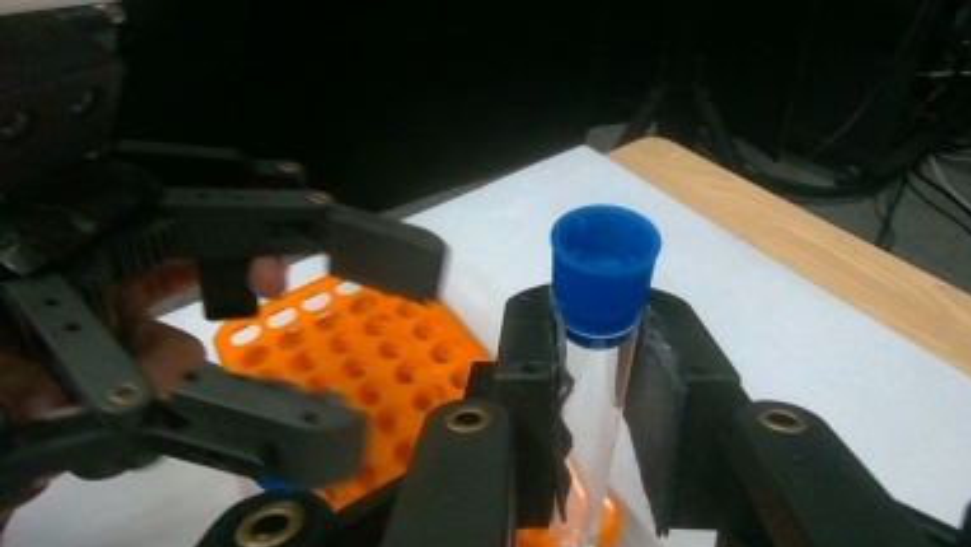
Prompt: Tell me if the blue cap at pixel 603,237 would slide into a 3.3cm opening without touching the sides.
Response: yes

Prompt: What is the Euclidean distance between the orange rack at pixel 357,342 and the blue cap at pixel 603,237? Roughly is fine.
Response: approx. 27cm

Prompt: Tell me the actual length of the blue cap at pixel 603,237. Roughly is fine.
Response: approx. 2cm

